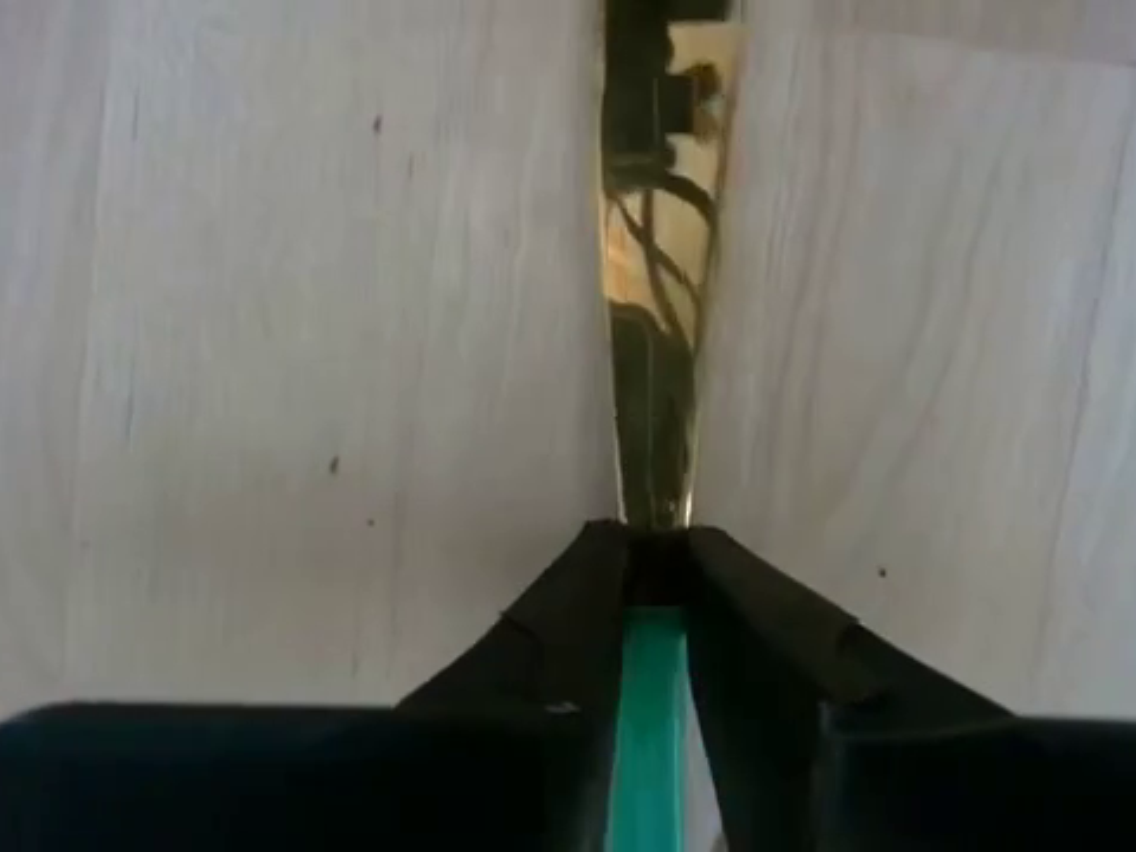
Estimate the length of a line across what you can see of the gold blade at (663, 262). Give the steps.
Physical span: about 1.3 cm
Edges: (602, 261), (711, 264)
Apparent span = sqrt((711 - 602)^2 + (264 - 261)^2) = 109 px
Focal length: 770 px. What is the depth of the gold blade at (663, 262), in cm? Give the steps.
Depth = focal length * physical span / apparent span = 770 * 1.3 / 109 = 9.2 cm
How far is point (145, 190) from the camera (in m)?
0.091
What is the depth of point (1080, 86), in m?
0.094
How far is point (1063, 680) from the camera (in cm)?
10.1
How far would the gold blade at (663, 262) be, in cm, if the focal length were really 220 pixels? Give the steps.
Depth = focal length * physical span / apparent span = 220 * 1.3 / 109 = 2.6 cm
